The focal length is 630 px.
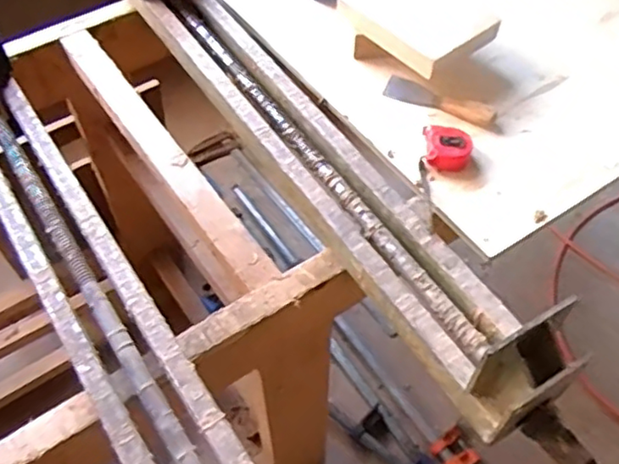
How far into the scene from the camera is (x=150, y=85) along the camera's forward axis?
136.5 cm

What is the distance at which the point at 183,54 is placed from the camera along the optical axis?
0.98 metres

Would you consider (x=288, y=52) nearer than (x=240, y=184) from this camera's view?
Yes

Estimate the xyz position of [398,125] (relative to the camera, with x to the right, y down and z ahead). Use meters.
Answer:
(0.127, -0.153, 0.911)

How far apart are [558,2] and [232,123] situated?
1.933 ft

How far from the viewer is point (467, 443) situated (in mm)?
1398

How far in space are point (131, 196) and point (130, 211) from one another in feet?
0.16

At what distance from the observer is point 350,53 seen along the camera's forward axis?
100.0 centimetres

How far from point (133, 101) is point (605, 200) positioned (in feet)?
4.33

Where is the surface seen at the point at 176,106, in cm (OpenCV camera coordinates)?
(-40.4, -38.4, 193.2)

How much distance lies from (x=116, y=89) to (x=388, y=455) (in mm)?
941

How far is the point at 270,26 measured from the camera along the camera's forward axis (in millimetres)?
1060

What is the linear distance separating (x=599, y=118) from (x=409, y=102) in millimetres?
275

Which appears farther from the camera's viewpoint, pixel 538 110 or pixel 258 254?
pixel 538 110

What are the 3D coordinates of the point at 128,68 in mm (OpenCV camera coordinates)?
(-348, -316, 1220)

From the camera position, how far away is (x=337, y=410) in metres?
1.44

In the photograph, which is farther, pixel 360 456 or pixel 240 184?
pixel 240 184

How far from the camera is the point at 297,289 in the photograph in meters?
0.77

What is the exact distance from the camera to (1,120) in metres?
0.95

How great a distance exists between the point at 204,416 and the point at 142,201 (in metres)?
0.95

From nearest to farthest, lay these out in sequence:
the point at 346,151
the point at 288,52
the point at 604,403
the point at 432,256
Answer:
the point at 432,256 → the point at 346,151 → the point at 288,52 → the point at 604,403

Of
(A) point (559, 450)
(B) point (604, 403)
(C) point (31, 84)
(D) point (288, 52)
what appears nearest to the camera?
(A) point (559, 450)

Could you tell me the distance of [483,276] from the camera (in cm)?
169.1
